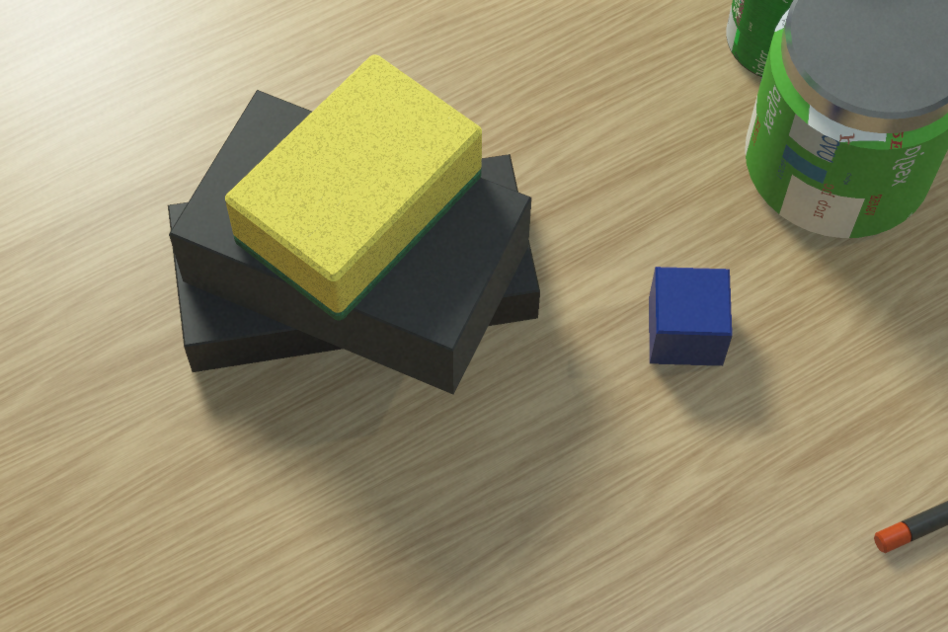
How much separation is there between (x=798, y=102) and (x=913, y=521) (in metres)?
0.184

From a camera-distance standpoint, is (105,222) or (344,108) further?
(105,222)

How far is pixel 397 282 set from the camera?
72.6 cm

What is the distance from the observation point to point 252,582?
743 millimetres

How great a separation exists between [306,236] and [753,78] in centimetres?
27.4

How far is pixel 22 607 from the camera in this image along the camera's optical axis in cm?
73.7

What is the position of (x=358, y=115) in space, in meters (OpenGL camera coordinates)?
(-0.047, 0.082, -0.719)

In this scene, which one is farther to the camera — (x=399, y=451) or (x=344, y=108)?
(x=399, y=451)

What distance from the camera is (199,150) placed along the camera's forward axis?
2.750ft

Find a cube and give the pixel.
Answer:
[689,316]

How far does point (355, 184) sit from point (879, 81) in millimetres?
223

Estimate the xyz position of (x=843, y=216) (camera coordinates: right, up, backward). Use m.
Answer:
(0.166, 0.045, -0.795)

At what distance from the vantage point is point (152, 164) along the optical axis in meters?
0.835

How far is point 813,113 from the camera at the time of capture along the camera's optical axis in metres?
0.748

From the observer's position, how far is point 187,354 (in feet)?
2.520

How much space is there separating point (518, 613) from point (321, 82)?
0.921ft

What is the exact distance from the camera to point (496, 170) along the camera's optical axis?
80.2 cm

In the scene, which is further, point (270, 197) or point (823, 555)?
point (823, 555)
